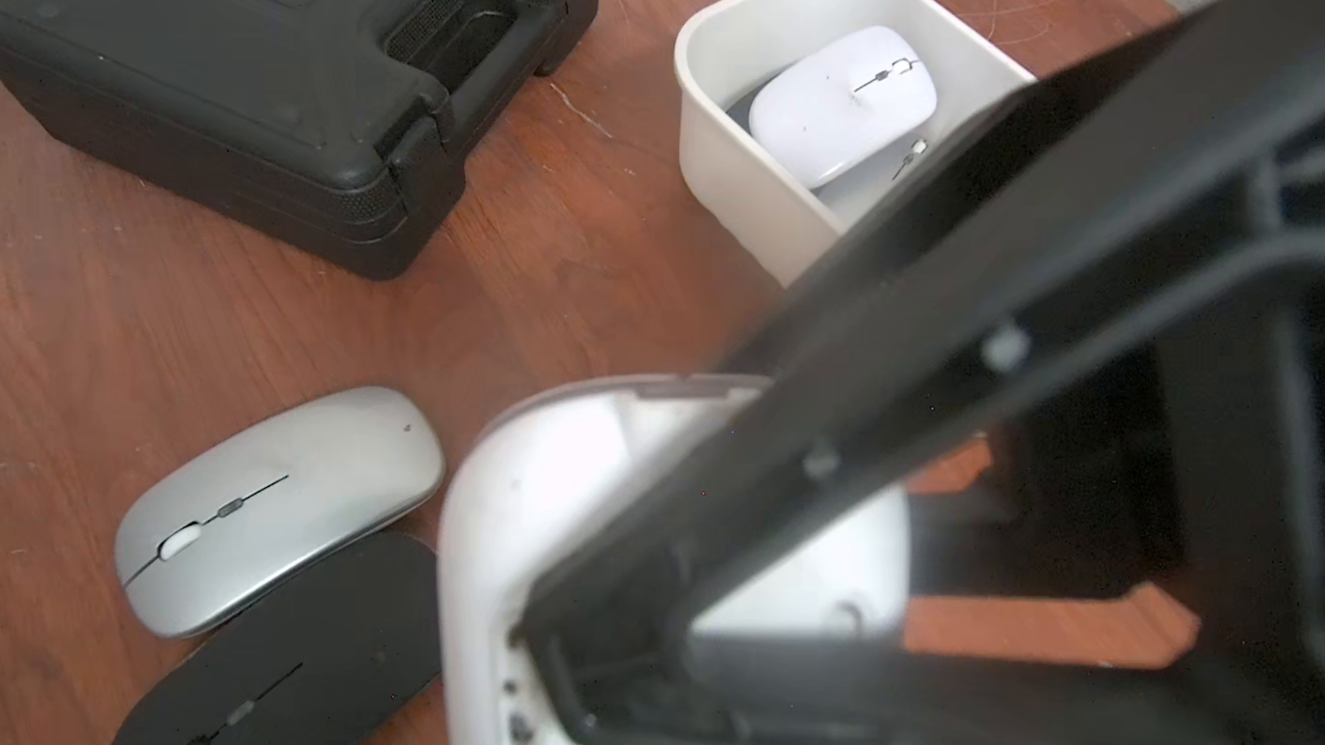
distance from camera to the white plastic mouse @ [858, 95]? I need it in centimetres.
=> 33.3 cm
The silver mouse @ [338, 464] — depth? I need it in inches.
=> 9.4 in
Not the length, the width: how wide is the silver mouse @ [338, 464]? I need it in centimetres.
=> 5.4 cm
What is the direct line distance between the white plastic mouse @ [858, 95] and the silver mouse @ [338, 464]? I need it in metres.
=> 0.291 m
